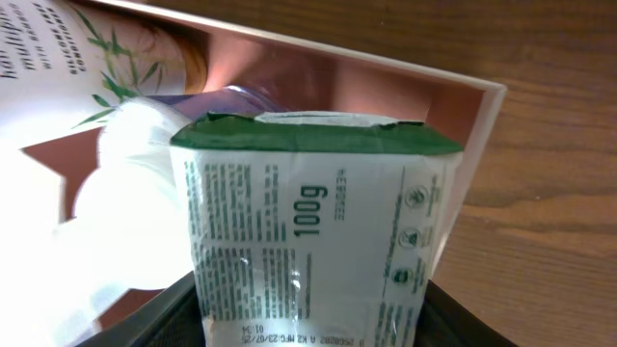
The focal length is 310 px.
Question: Give the depth of the surface at <514, 268> relative to the camera. Use a full sentence.
Answer: The z-distance from the camera to the surface at <514, 268> is 20.0 cm.

Question: Could you work out the distance between the surface at <183, 78> and the surface at <84, 106>? Use a full sentence.
Answer: The Euclidean distance from the surface at <183, 78> to the surface at <84, 106> measures 6.6 cm.

Question: How far away does the surface at <612, 235> sit from the point where this was shot? Use a full sentence.
Answer: The surface at <612, 235> is at a depth of 18.3 cm.

Question: The surface at <84, 106> — depth? Use a full sentence.
Answer: The distance between the camera and the surface at <84, 106> comes out to 11.7 cm.

Question: Can you tell me whether the surface at <266, 67> or the surface at <74, 49> is closer to the camera? Use a full sentence.
Answer: When the surface at <266, 67> and the surface at <74, 49> are compared by distance to the camera, the closer is the surface at <74, 49>.

